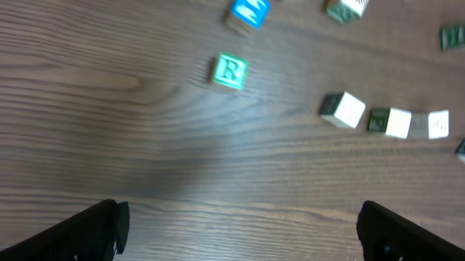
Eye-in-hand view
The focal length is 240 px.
[request] In the camera image, which one lacks the other on its left side: the wooden cube near column 343, row 109 or the green-edged cube near column 231, row 65?
[reply] The green-edged cube
[request] Which of the wooden cube near column 343, row 109 or the blue-lettered cube near column 249, row 10 would come nearer the other if slid rightward in the camera's view?
[reply] The blue-lettered cube
[request] If pixels are streamed from the bottom row upward, does the green-edged cube near column 231, row 65 arrive before the blue-lettered cube near column 249, row 10?
[reply] Yes
